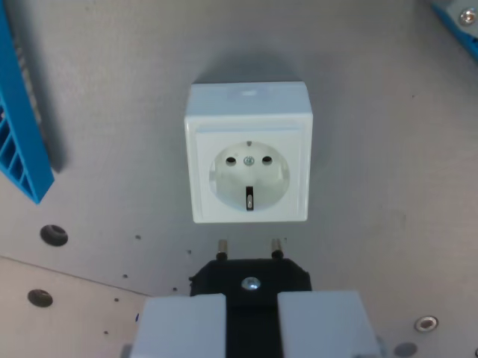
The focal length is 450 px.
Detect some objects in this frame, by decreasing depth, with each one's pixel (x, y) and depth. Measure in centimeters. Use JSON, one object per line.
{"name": "blue plastic bracket", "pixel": [24, 159], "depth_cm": 24.0}
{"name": "white power socket", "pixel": [249, 144], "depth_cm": 21.9}

